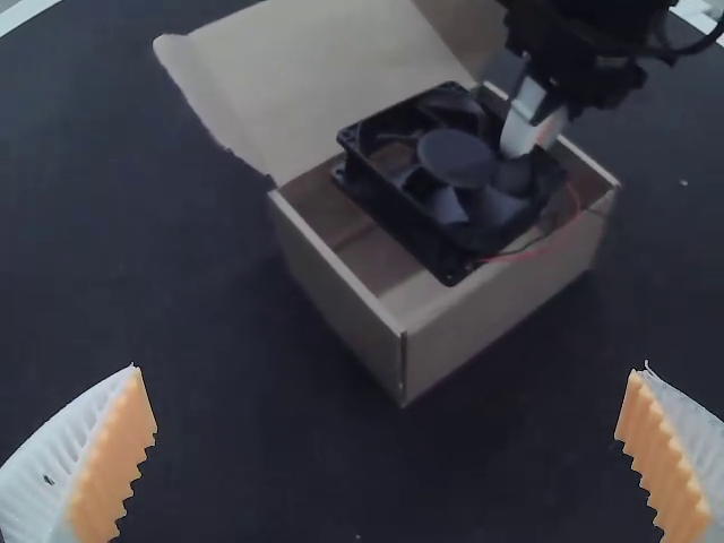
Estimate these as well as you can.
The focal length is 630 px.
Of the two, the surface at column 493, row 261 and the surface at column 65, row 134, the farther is the surface at column 65, row 134.
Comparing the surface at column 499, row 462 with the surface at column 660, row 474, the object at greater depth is the surface at column 499, row 462.
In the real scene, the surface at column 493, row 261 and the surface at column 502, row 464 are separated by 12cm, point to point.
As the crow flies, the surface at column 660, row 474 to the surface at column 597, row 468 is 26cm.
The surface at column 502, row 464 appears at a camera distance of 35cm.
